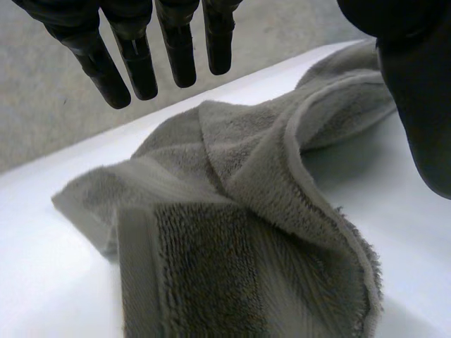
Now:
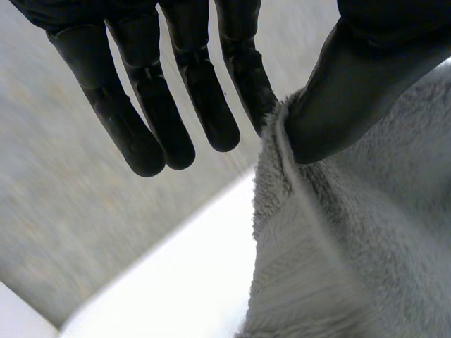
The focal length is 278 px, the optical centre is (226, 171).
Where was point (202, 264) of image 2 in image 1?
[83, 166]
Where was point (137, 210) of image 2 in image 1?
[36, 112]
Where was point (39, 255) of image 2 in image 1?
out of view
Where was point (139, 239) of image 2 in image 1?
[32, 142]
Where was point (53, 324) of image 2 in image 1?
out of view
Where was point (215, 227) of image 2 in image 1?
[110, 143]
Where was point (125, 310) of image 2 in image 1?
out of view
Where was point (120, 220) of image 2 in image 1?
[15, 116]
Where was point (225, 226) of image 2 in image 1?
[119, 142]
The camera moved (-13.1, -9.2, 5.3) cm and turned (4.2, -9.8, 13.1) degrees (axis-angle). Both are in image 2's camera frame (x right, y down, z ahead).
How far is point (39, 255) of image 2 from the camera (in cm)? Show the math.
Same point in image 1: out of view, so can't triangulate
Depth ≈ 59.3 cm
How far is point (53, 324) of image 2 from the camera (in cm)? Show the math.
Same point in image 1: out of view, so can't triangulate
Depth ≈ 60.8 cm
